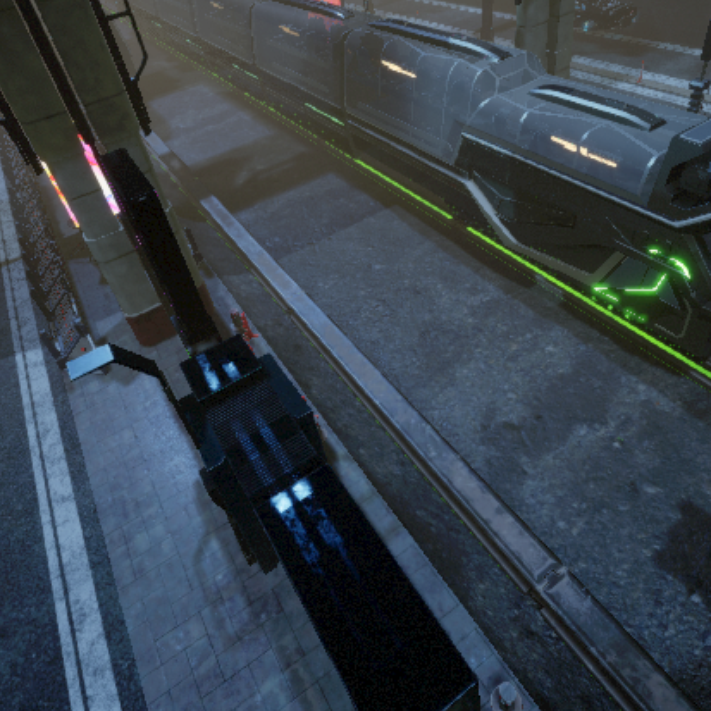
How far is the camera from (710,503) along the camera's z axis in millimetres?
11500

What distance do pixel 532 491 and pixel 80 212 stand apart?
1174 centimetres

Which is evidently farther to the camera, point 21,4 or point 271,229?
point 271,229

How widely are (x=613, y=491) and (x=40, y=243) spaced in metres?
19.5

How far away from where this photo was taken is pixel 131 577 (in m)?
11.0

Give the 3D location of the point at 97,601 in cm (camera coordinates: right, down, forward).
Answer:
(-475, 441, 1081)

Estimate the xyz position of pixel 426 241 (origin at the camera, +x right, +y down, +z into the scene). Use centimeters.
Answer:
(244, -402, 1873)

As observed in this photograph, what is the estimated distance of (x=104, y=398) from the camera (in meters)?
14.3

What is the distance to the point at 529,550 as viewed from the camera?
1067cm

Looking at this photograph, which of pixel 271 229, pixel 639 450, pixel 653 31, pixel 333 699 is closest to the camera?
pixel 333 699

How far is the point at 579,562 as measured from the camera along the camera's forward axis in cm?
1114

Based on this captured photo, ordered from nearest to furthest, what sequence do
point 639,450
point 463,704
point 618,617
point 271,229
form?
1. point 463,704
2. point 618,617
3. point 639,450
4. point 271,229

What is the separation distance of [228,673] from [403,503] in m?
4.32

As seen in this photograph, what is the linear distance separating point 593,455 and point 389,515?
486 cm

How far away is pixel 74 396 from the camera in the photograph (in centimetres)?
1449

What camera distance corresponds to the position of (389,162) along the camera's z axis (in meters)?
18.8

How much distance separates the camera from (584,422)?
13.1 metres

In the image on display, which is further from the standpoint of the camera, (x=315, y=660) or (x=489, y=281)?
(x=489, y=281)

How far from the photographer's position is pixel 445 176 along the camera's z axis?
16294mm

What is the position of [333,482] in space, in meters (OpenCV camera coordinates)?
(-0.29, 1.58, 7.37)

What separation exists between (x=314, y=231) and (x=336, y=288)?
3.60m

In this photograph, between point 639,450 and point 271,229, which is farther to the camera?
point 271,229

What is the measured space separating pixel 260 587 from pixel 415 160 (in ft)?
42.5
